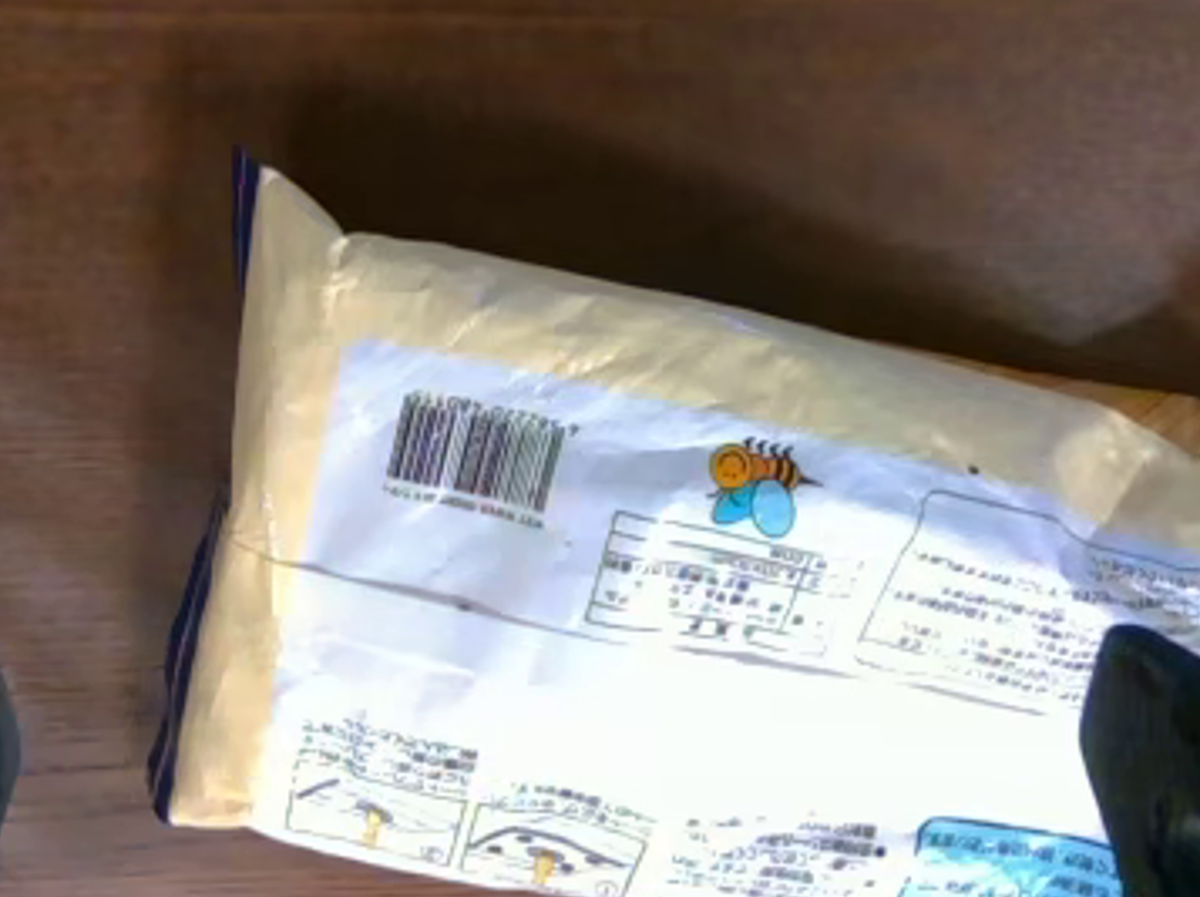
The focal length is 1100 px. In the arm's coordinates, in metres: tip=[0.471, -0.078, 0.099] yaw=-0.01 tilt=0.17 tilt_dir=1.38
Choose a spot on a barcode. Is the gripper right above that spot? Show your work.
Barcode: pixel (475, 451)
Going straight down, the gripper lands at: (540, 401)
Offset right in the picture ≈ -0.010 m
Offset up in the picture ≈ -0.008 m
Picture right, in the arm's axes = (cos(yaw), sin(yaw)) = (cos(-0.01), sin(-0.01)) = (1.000, -0.010)
Picture up, in the arm's axes = (-sin(yaw), cos(yaw)) = (0.010, 1.000)
Move = offset right × picture right + offset up × picture up = -0.010 × (1.000, -0.010) + (-0.008) × (0.010, 1.000) = (-0.010, -0.008) m
Goal = tip + move = (0.471, -0.078) + (-0.010, -0.008) = (0.461, -0.086) m
Distance to move = √((-0.010)² + (-0.008)²) = 0.013 m
Lined up (within 0.02 m)? 0.013 < 0.02, so yes
